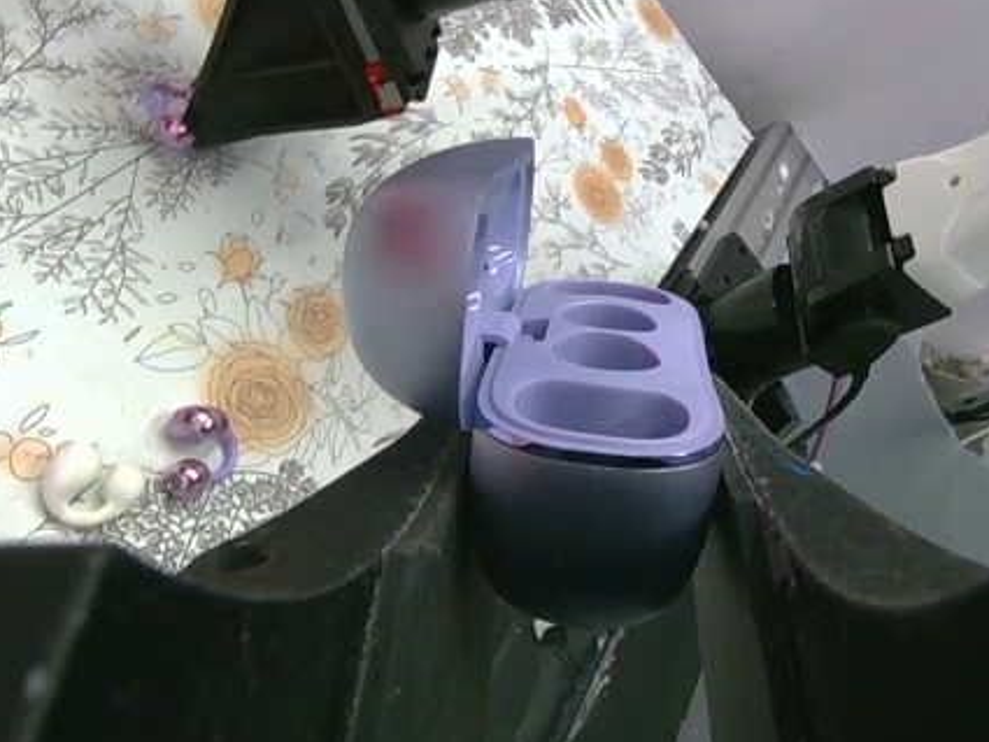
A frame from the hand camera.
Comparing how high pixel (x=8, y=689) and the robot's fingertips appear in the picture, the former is lower.
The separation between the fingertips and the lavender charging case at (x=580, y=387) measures 5 centimeters.
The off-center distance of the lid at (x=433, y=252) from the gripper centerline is 2 centimeters left.
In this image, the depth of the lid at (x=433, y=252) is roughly 11 centimeters.
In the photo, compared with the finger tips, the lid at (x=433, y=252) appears higher.
